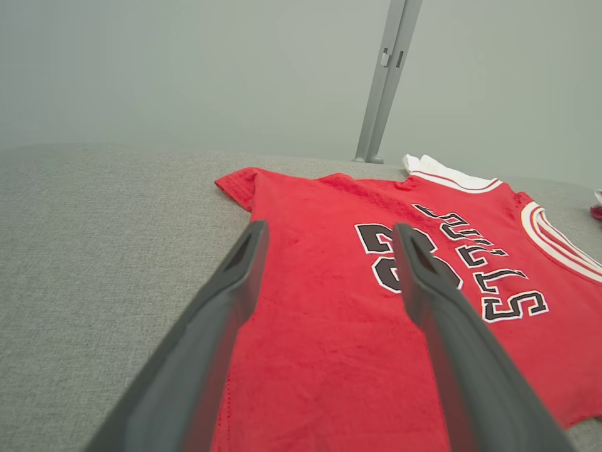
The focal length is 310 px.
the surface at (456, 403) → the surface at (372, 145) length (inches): 30.4
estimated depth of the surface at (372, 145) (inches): 30.6
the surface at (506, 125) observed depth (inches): 30.7
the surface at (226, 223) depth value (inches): 11.8
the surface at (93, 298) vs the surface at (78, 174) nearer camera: surface at (93, 298)
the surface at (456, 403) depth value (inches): 2.4
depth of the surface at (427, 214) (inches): 12.9
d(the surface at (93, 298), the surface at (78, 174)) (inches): 7.6
